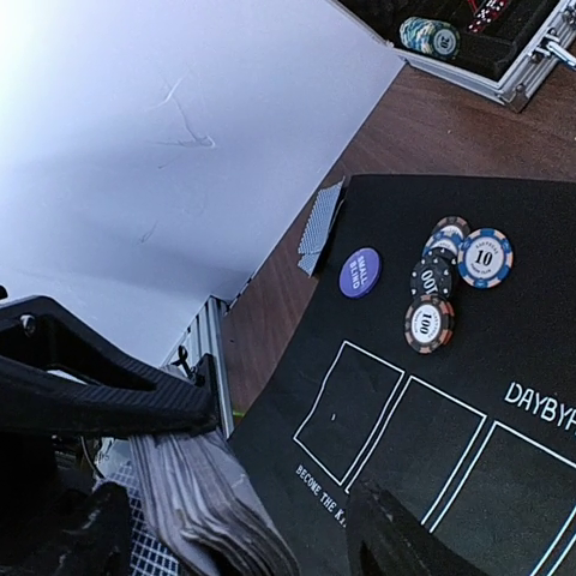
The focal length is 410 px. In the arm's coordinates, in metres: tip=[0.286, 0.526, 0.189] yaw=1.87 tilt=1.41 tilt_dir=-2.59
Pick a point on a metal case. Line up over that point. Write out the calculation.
Metal case: at (522, 78)
Where the gripper would land: (237, 503)
Gap right in the image ≈ 0.179 m
Gap up in the image ≈ 0.233 m
Image right, in the arm's axes = (cos(yaw), sin(yaw)) = (cos(1.87), sin(1.87)) = (-0.295, 0.956)
Image up, in the arm's axes = (-sin(yaw), cos(yaw)) = (-0.956, -0.295)
Move = gap right · image right + gap up · image up = 0.179 · (-0.295, 0.956) + 0.233 · (-0.956, -0.295) = (-0.276, 0.102) m
New position = tip + move = (0.286, 0.526) + (-0.276, 0.102) = (0.010, 0.628) m
Length of the move = √((-0.276)² + 0.102²) = 0.294 m
Lined up already (within 0.02 m)? 0.294 ≥ 0.02, so no
